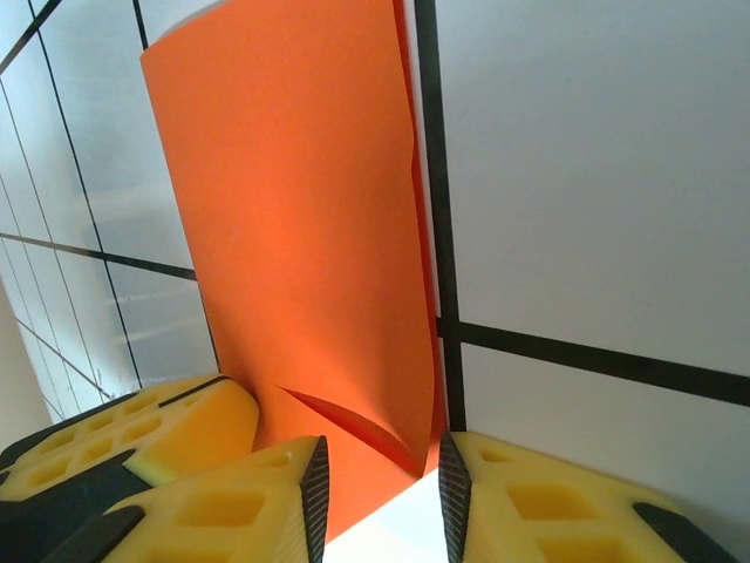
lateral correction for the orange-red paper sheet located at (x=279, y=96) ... left
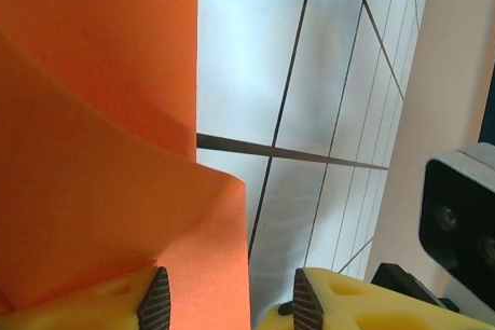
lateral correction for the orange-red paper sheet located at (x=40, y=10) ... left
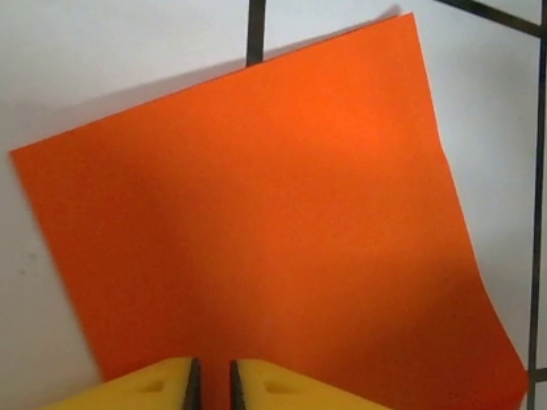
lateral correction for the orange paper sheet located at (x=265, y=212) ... right
